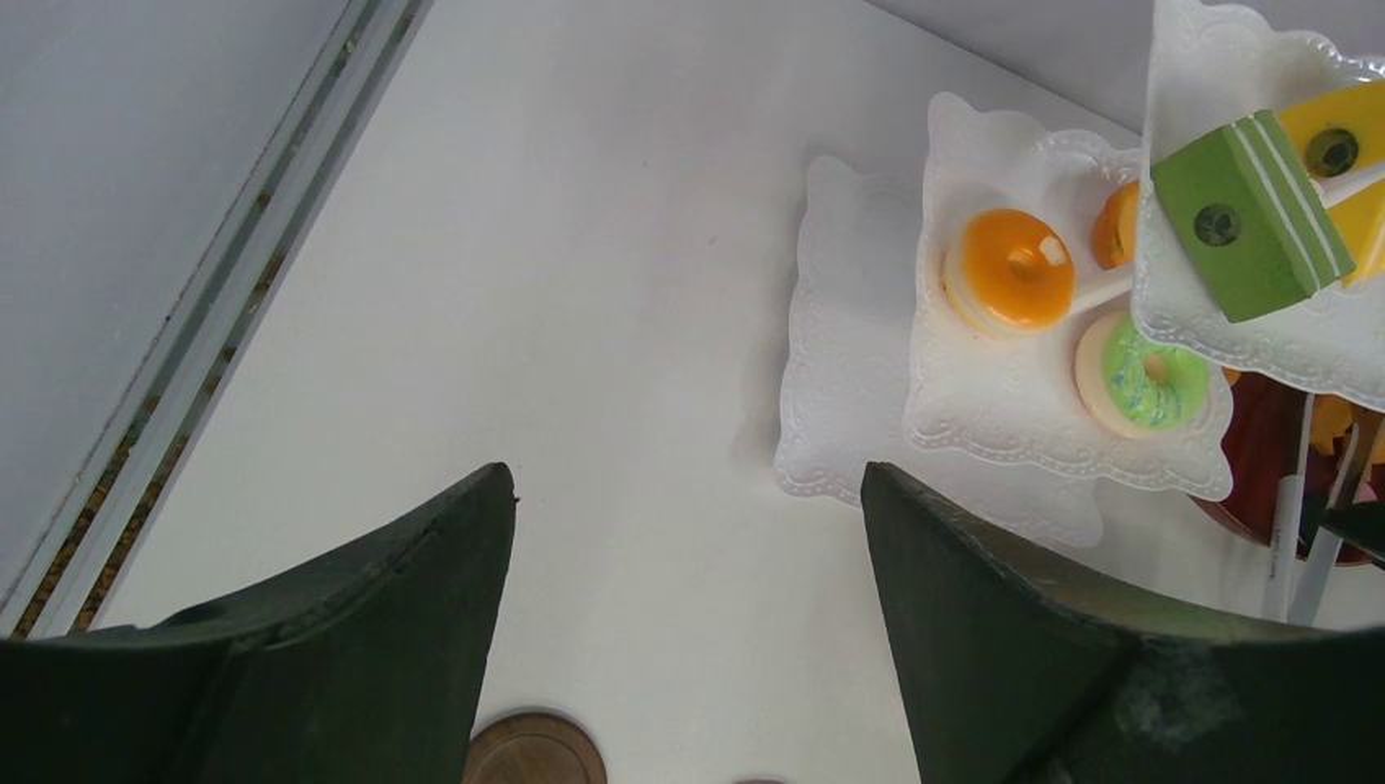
Operator: Suppose a fan blew on the orange doughnut at (1006,265) from the side that faces away from the centre of the picture. Which way would it get pushed, right or left?
Robot: Left.
Operator: Does moving the orange doughnut at (1006,265) a short way to the left in the image take it farther from the green striped pastry at (1238,196)?
Robot: Yes.
